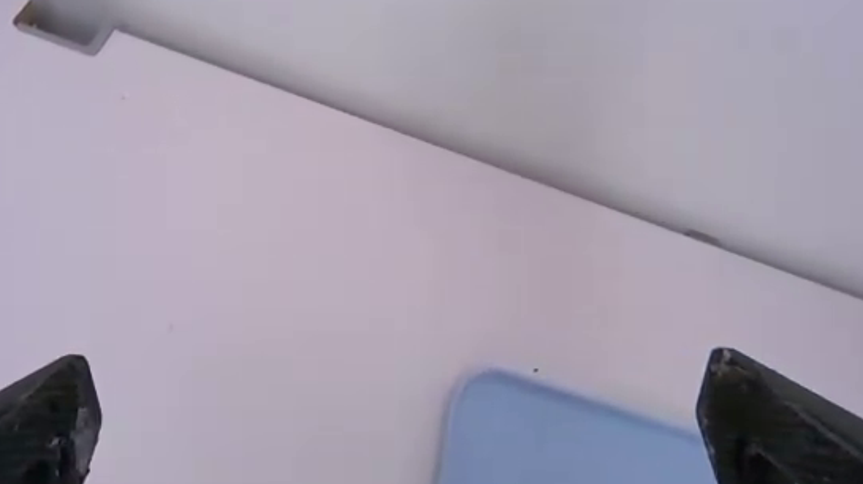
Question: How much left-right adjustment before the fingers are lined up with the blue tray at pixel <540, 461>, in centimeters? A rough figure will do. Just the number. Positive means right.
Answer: 9

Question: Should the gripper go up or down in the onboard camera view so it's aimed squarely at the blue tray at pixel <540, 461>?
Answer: down

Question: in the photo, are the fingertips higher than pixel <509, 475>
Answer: yes

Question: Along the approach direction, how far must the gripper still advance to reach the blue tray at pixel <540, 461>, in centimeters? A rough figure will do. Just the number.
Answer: 21

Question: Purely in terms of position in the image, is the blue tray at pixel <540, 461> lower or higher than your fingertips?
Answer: lower

